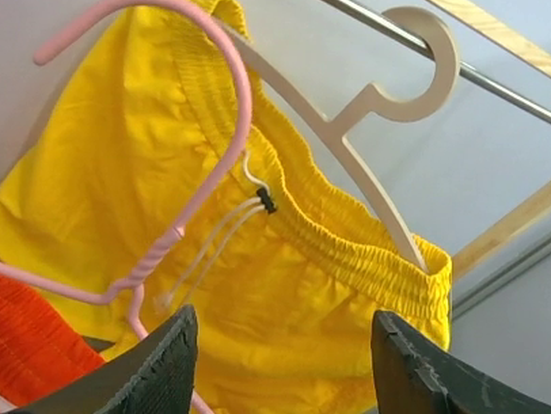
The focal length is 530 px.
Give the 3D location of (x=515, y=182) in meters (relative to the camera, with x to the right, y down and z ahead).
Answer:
(0.381, -0.039, 0.833)

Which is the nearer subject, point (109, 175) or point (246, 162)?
point (246, 162)

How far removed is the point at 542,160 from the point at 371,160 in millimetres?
280

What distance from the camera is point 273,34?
1.894 feet

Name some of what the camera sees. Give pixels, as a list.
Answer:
- pink hanger (158, 246)
- beige hanger (352, 113)

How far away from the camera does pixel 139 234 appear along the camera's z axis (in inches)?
23.85

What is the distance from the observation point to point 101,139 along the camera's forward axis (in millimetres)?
563

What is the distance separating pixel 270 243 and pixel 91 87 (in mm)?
234

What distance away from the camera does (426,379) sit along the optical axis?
8.8 centimetres

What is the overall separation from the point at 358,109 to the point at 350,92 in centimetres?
24.5

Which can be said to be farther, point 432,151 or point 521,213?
point 432,151

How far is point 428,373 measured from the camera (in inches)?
3.58

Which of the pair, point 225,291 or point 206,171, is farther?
point 225,291

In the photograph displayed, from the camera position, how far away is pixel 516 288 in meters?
1.020

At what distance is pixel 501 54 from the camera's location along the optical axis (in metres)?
0.634

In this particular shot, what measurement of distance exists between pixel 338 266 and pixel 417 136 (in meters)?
0.333

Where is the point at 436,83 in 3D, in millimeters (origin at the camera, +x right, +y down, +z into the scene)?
(112, -85, 372)

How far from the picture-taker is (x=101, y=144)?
1.861ft
